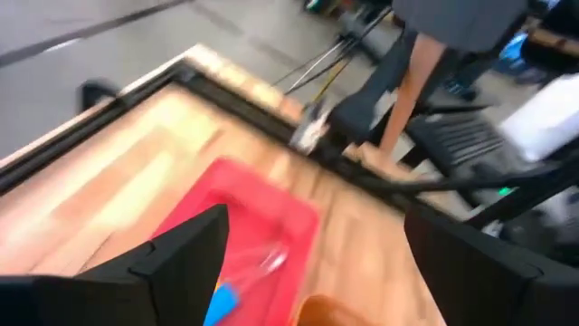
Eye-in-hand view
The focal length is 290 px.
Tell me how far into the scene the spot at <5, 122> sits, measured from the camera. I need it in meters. 1.267 meters or so.
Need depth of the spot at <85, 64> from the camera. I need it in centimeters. About 167.3 centimeters.
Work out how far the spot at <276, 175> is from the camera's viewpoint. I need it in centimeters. The depth is 56.8 centimeters.
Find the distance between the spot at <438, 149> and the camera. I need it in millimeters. About 782 millimeters from the camera.
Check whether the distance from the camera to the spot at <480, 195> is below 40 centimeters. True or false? false
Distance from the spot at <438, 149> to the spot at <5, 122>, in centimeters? It comes to 171.7 centimeters.
